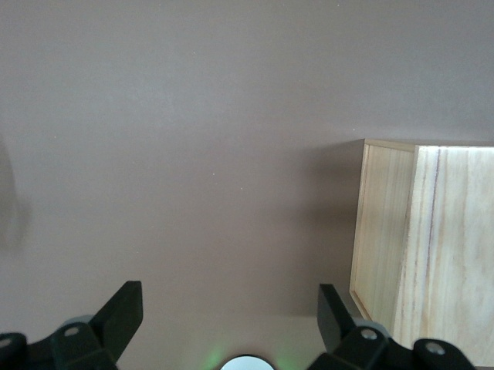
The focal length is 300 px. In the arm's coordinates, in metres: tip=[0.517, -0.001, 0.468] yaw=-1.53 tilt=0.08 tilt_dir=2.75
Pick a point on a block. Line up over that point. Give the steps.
Block: pixel (422, 279)
Going straight down, the gripper lands at: (252, 181)
Error right in the picture ≈ 0.254 m
Error up in the picture ≈ -0.121 m
Picture right, in the arm's axes = (cos(yaw), sin(yaw)) = (cos(-1.53), sin(-1.53)) = (0.041, -0.999)
Picture up, in the arm's axes = (-sin(yaw), cos(yaw)) = (0.999, 0.041)
Move = error right × picture right + error up × picture up = 0.254 × (0.041, -0.999) + (-0.121) × (0.999, 0.041) = (-0.110, -0.259) m
New position = tip + move = (0.517, -0.001) + (-0.110, -0.259) = (0.407, -0.260) m
Length of the move = √((-0.110)² + (-0.259)²) = 0.281 m
Lined up before the move (within 0.02 m)? 0.281 ≥ 0.02, so no
